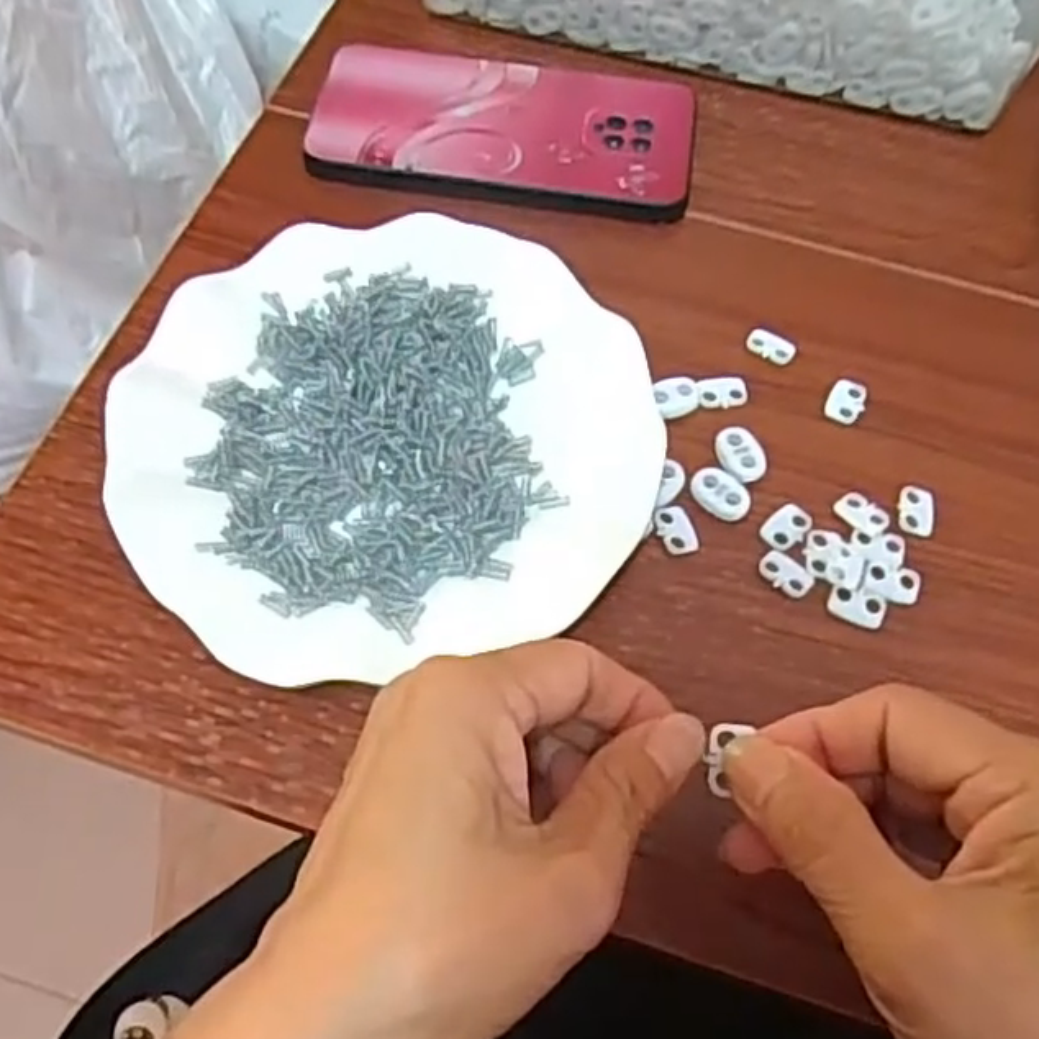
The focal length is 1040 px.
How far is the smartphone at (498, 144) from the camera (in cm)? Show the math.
Opposite edges: (314, 107), (691, 154)
Real size across the line of sight ≈ 16.7 cm
Size in the image = √((691 - 314)² + (154 - 107)²) = 380 px
Depth = focal length · real size / size in the image = 1040 · 16.7 / 380 = 45.7 cm
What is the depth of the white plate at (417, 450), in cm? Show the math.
Opposite edges: (104, 443), (668, 443)
Real size across the line of sight ≈ 20.1 cm
Size in the image = 668 - 104 = 564 px
Depth = focal length · real size / size in the image = 1040 · 20.1 / 564 = 37.1 cm
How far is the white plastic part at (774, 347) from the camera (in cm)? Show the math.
Opposite edges: (747, 336), (794, 358)
Real size across the line of sight ≈ 2.1 cm
Size in the image = √((794 - 747)² + (358 - 336)²) = 52 px
Depth = focal length · real size / size in the image = 1040 · 2.1 / 52 = 42.0 cm
